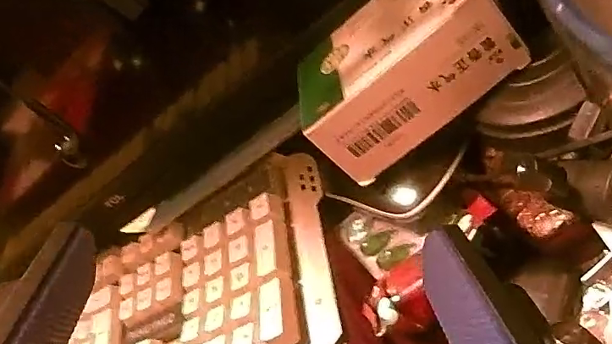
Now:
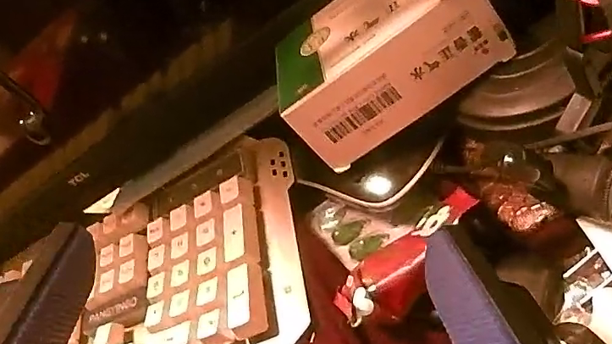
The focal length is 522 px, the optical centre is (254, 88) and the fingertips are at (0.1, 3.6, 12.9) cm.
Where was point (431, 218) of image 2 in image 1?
[454, 226]
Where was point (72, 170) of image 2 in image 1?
[108, 192]
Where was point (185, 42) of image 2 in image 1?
[213, 61]
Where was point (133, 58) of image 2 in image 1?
[163, 79]
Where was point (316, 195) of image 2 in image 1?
[344, 208]
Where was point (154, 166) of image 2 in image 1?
[187, 185]
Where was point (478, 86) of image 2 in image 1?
[495, 96]
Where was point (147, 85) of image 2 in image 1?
[178, 105]
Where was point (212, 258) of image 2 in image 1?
[245, 273]
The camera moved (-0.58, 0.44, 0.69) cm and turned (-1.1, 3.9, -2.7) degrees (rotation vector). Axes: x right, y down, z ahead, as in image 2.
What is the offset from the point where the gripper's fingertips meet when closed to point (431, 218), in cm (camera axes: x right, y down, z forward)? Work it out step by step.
Match in image 1: (454, 226)
Lens distortion: too large to triangulate
Depth by eye ≈ 20.8 cm
Right of the camera ≈ 7.5 cm
Down from the camera ≈ 5.5 cm
Offset = (right, down, depth) - fingertips = (7.5, 5.5, 20.8) - (0.1, 3.6, 12.9) = (7.4, 1.9, 7.9) cm
Between the fingers? no
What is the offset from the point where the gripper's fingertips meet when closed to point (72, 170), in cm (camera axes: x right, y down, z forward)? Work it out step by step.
Match in image 1: (108, 192)
Lens distortion: small
Corrected for the turn = (108, 192) rotated by (1.1, -3.9, 2.7) degrees = (65, 176)
Parallax in x = 65 - 72 = -7 px, too small to triangulate
Depth by eye ≈ 34.7 cm
Right of the camera ≈ -12.8 cm
Down from the camera ≈ 5.8 cm
Offset = (right, down, depth) - fingertips = (-12.8, 5.8, 34.7) - (0.1, 3.6, 12.9) = (-12.9, 2.2, 21.8) cm
Between the fingers? no
